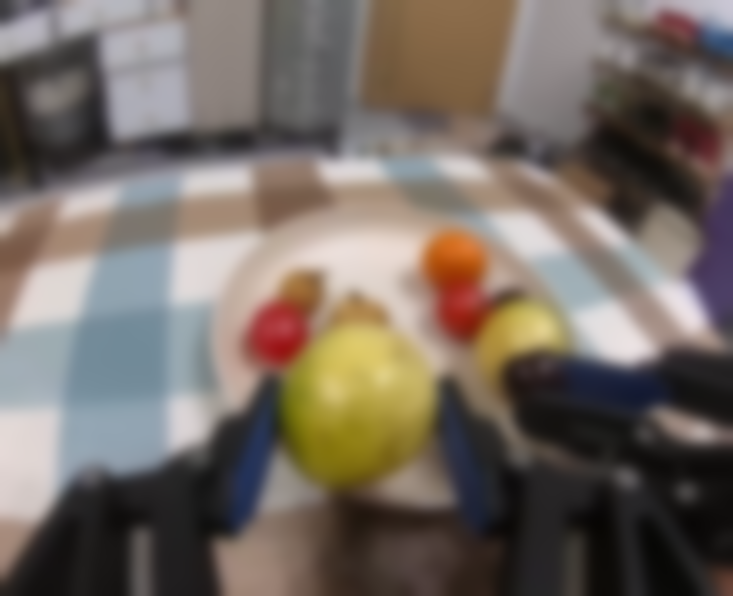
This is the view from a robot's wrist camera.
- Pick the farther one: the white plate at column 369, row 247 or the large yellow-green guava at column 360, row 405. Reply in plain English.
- Between the large yellow-green guava at column 360, row 405 and the white plate at column 369, row 247, the one that lies farther from the camera is the white plate.
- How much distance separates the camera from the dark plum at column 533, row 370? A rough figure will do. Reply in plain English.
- The range from the camera to the dark plum at column 533, row 370 is 13 cm.
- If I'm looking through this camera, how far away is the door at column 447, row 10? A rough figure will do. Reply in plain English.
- The range from the camera to the door at column 447, row 10 is 160 cm.
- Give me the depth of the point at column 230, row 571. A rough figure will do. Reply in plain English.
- In this image, the depth of the point at column 230, row 571 is roughly 11 cm.
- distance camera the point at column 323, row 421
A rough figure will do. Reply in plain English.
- The point at column 323, row 421 lies at roughly 9 cm from the camera.
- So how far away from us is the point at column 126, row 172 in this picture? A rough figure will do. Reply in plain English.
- From the lens, the point at column 126, row 172 is about 118 cm away.
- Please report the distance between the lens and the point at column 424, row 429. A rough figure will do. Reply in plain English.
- The depth of the point at column 424, row 429 is 10 cm.
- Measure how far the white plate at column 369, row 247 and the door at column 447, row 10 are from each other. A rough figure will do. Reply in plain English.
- A string stretched from the white plate at column 369, row 247 to the door at column 447, row 10 would measure 212 cm.
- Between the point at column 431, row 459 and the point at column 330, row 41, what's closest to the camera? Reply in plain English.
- Measured from the camera, the closer of the point at column 431, row 459 and the point at column 330, row 41 is the point at column 431, row 459.
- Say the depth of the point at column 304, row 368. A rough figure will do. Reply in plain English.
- Seen from the camera, the point at column 304, row 368 lies at a depth of 10 cm.
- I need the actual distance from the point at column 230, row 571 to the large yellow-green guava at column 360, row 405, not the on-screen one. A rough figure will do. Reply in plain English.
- A string stretched from the point at column 230, row 571 to the large yellow-green guava at column 360, row 405 would measure 10 cm.
